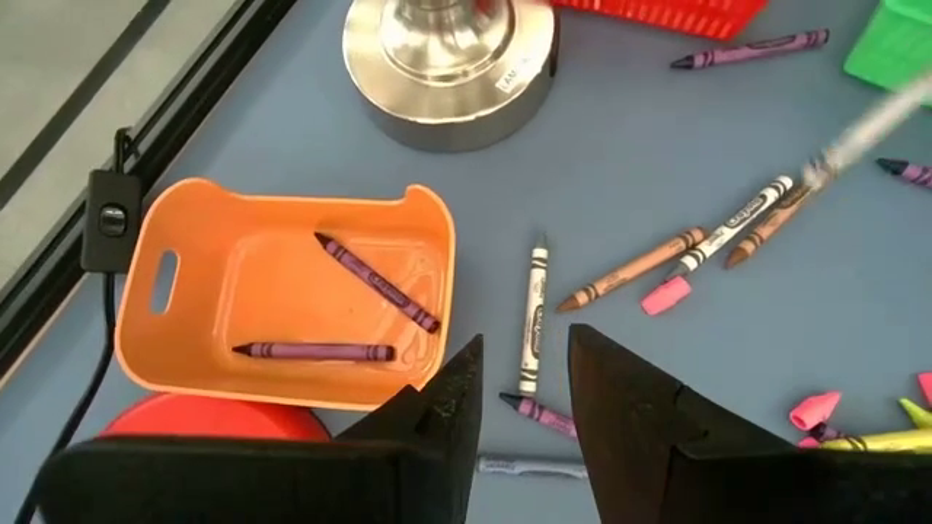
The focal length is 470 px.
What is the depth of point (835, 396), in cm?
22.8
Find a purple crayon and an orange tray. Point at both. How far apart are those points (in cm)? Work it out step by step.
Purple crayon: at (807, 41), depth ~ 27.8 cm
Orange tray: at (264, 290), depth ~ 27.6 cm
Gap in the image plane ~ 35.4 cm
Depth gap = 27.8 - 27.6 = 0.2 cm
Total distance = sqrt(gap in the image plane**2 + depth gap**2) = sqrt(35.4**2 + 0.2**2) = 35.4 cm
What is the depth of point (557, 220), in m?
0.27
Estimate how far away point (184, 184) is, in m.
0.23
